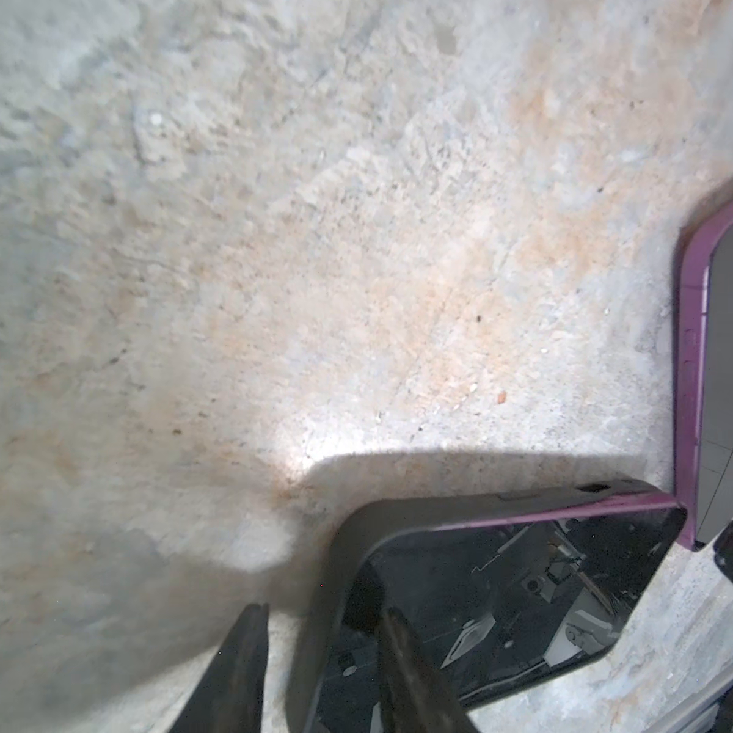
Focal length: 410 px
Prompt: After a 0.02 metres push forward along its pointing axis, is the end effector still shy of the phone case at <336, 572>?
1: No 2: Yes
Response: 1: No

